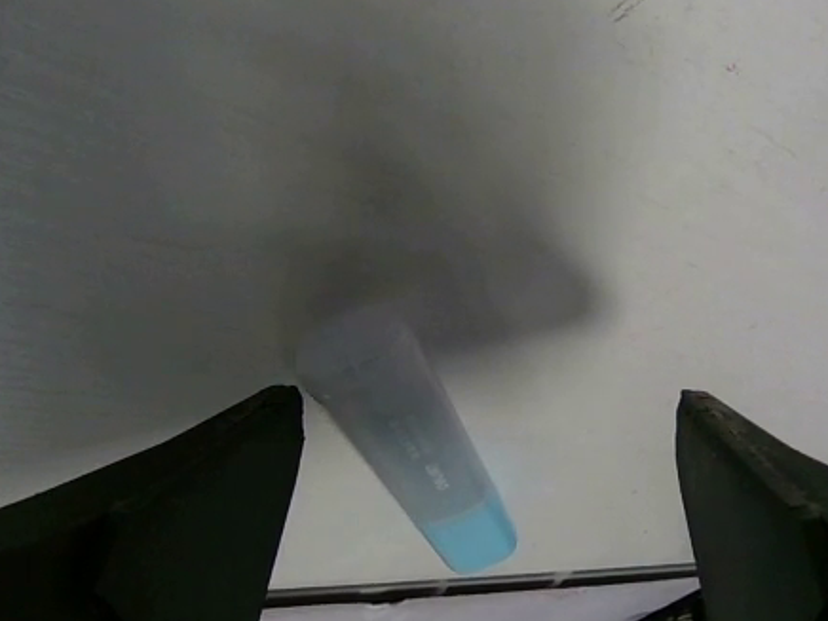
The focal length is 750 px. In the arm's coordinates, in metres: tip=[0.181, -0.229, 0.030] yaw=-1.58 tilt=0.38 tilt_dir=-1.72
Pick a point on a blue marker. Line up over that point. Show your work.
Blue marker: pixel (363, 365)
Going straight down, the gripper lands at: (458, 340)
Gap right in the image ~ -0.020 m
Gap up in the image ~ 0.010 m (measured parallel to the ground, though from here the point appears below the landing spot)
Image right, in the arm's axes = (cos(yaw), sin(yaw)) = (cos(-1.58), sin(-1.58)) = (-0.009, -1.000)
Image up, in the arm's axes = (-sin(yaw), cos(yaw)) = (1.000, -0.009)
Move = gap right * image right + gap up * image up = -0.020 * (-0.009, -1.000) + 0.010 * (1.000, -0.009) = (0.010, 0.020) m
Target = tip + move = (0.181, -0.229) + (0.010, 0.020) = (0.191, -0.209) m
Length of the move = sqrt(0.010**2 + 0.020**2) = 0.022 m
Lined up before the move (within 0.02 m)? 0.022 >= 0.02, so no
